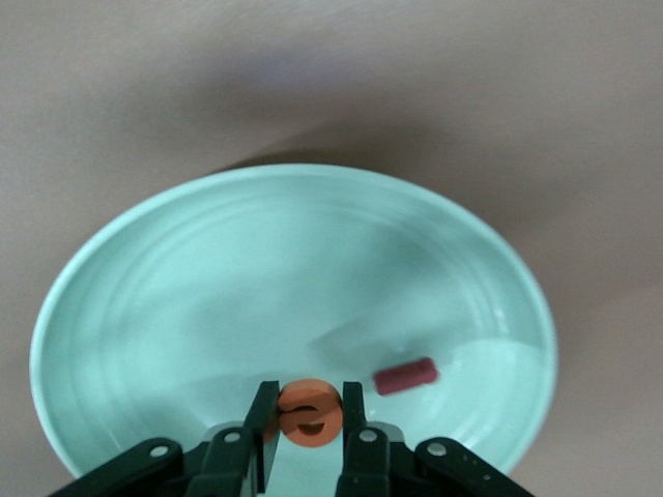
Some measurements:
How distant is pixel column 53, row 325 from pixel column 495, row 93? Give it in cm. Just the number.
17.2
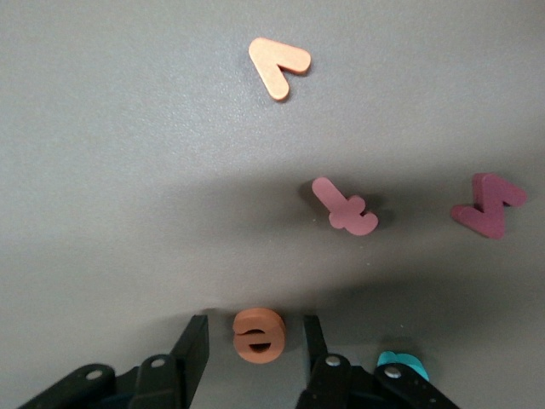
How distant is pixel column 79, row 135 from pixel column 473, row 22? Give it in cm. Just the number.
17.9
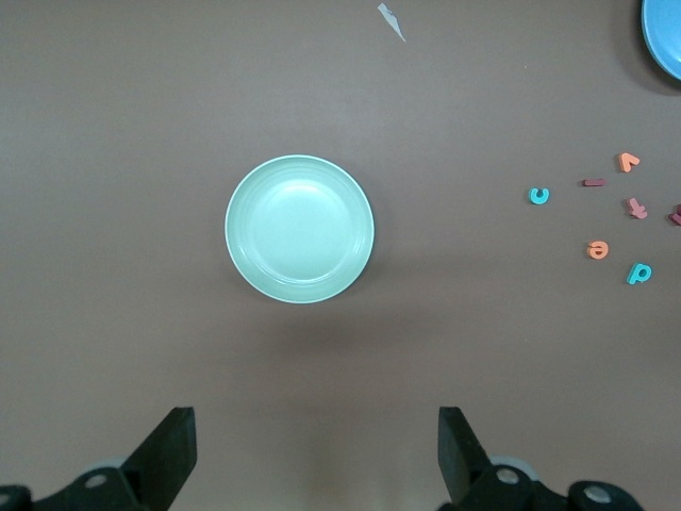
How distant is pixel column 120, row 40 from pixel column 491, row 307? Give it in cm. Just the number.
61.3
